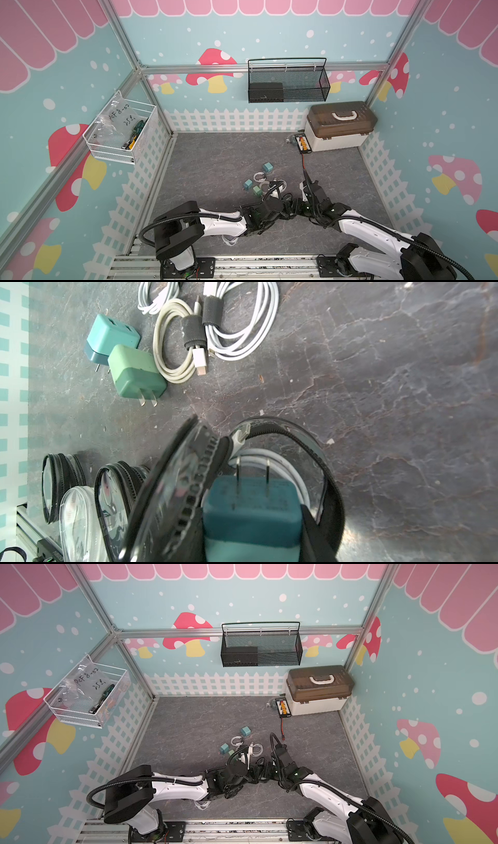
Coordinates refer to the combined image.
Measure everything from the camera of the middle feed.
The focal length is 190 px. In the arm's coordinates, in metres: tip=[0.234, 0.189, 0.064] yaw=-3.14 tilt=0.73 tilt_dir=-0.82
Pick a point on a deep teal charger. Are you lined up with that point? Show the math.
Deep teal charger: pixel (252, 515)
Spot straight below the gripper: (247, 523)
Offset right in the picture ≈ 0.012 m
Offset up in the picture ≈ 0.012 m
Picture right, in the arm's axes = (cos(yaw), sin(yaw)) = (cos(-3.14), sin(-3.14)) = (-1.000, -0.002)
Picture up, in the arm's axes = (-sin(yaw), cos(yaw)) = (0.002, -1.000)
Move = offset right · picture right + offset up · picture up = 0.012 · (-1.000, -0.002) + 0.012 · (0.002, -1.000) = (-0.012, -0.012) m
Goal = tip + move = (0.234, 0.189) + (-0.012, -0.012) = (0.222, 0.177) m
Distance to move = √((-0.012)² + (-0.012)²) = 0.017 m
Lined up (within 0.02 m)? 0.017 < 0.02, so yes
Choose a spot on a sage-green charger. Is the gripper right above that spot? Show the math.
Sage-green charger: pixel (134, 375)
Spot straight below the gripper: (247, 523)
Offset right in the picture ≈ -0.131 m
Offset up in the picture ≈ 0.087 m
Picture right, in the arm's axes = (cos(yaw), sin(yaw)) = (cos(-3.14), sin(-3.14)) = (-1.000, -0.002)
Picture up, in the arm's axes = (-sin(yaw), cos(yaw)) = (0.002, -1.000)
Move = offset right · picture right + offset up · picture up = -0.131 · (-1.000, -0.002) + 0.087 · (0.002, -1.000) = (0.131, -0.087) m
Goal = tip + move = (0.234, 0.189) + (0.131, -0.087) = (0.365, 0.102) m
Distance to move = √(0.131² + (-0.087)²) = 0.157 m
Lined up (within 0.02 m)? 0.157 ≥ 0.02, so no
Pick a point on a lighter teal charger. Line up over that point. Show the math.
Lighter teal charger: pixel (111, 333)
Spot straight below the gripper: (247, 523)
Offset right in the picture ≈ -0.179 m
Offset up in the picture ≈ 0.134 m
Picture right, in the arm's axes = (cos(yaw), sin(yaw)) = (cos(-3.14), sin(-3.14)) = (-1.000, -0.002)
Picture up, in the arm's axes = (-sin(yaw), cos(yaw)) = (0.002, -1.000)
Move = offset right · picture right + offset up · picture up = -0.179 · (-1.000, -0.002) + 0.134 · (0.002, -1.000) = (0.179, -0.134) m
Goal = tip + move = (0.234, 0.189) + (0.179, -0.134) = (0.413, 0.055) m
Distance to move = √(0.179² + (-0.134)²) = 0.224 m
Already lined up (within 0.02 m)? 0.224 ≥ 0.02, so no
